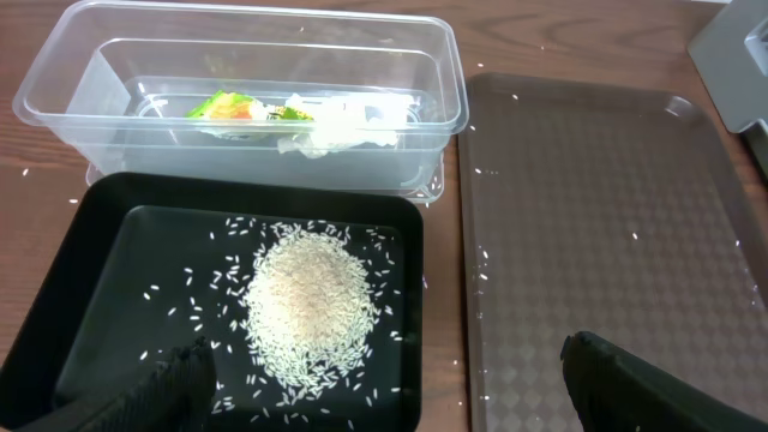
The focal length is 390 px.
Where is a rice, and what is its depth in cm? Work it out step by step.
Position in the image: (313, 310)
Edge pixels: (282, 384), (335, 239)
Apparent size = √((335 − 282)² + (384 − 239)²) = 154 px
True size ≈ 12.5 cm
Depth = focal length × true size ÷ apparent size = 390 × 12.5 ÷ 154 = 31.7 cm
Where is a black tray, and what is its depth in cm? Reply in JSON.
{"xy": [148, 217], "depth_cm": 34.4}
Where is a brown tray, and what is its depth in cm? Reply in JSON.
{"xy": [615, 240], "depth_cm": 37.8}
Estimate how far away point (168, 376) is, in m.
0.08
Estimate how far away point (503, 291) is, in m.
0.34
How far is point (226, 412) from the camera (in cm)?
28.2
